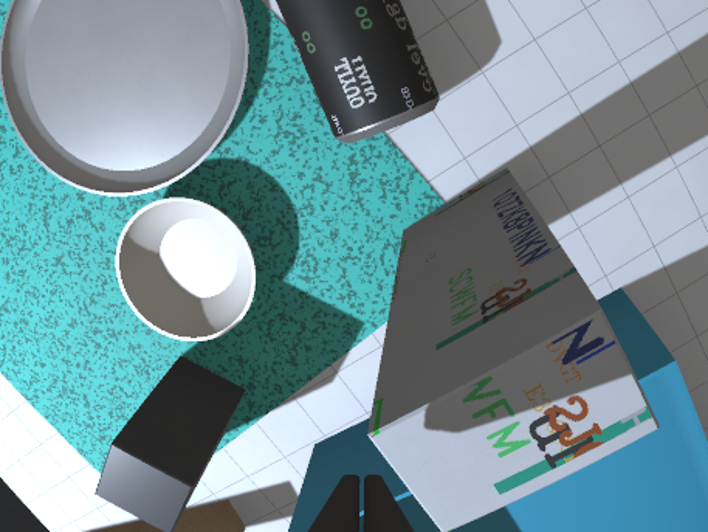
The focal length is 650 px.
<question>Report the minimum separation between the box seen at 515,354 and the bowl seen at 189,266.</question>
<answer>8 cm</answer>
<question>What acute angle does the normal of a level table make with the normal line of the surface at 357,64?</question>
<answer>2 degrees</answer>
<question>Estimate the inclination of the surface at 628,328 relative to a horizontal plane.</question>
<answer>90 degrees</answer>
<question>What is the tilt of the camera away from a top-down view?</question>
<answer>19 degrees</answer>
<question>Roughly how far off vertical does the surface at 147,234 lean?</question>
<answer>37 degrees</answer>
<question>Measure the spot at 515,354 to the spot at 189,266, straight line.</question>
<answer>25 cm</answer>
